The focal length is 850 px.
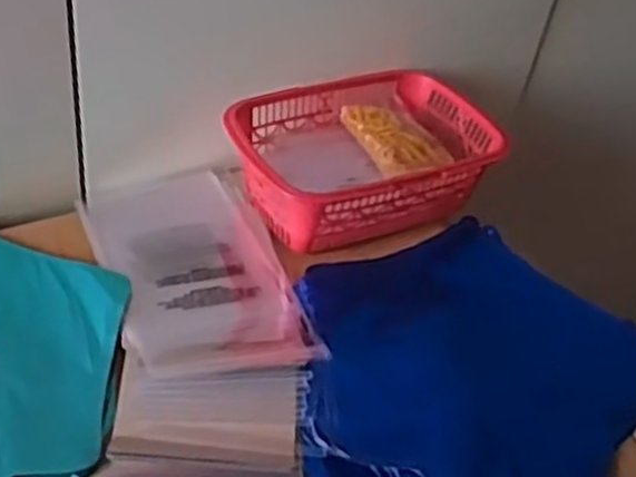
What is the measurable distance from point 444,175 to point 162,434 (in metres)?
0.303

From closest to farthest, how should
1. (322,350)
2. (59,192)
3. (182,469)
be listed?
(182,469)
(322,350)
(59,192)

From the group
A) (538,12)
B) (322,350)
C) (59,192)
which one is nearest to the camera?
(322,350)

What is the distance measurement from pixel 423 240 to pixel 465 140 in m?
0.103

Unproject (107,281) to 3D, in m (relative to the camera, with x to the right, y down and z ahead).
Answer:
(-0.158, 0.032, 0.629)

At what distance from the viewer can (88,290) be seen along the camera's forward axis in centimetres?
62.3

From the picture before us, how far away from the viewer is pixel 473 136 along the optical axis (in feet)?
2.474

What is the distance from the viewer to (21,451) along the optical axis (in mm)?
521

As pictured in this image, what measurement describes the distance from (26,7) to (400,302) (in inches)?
15.47

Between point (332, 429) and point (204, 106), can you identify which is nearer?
point (332, 429)

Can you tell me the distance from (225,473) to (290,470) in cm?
3.9

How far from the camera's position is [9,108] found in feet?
2.269

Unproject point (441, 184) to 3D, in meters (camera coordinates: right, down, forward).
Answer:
(0.097, -0.044, 0.693)

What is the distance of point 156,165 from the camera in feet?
2.488

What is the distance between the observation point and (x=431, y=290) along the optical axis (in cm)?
69.1

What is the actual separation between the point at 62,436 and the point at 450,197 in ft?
1.190

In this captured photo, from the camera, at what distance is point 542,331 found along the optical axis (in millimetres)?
665

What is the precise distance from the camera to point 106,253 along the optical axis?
2.183 feet

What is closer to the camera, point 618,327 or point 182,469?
point 182,469

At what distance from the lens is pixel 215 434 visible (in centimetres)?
55.0

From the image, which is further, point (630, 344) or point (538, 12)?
point (538, 12)

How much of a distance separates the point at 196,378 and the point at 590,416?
270mm

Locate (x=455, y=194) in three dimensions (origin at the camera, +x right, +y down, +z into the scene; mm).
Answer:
(111, -37, 718)
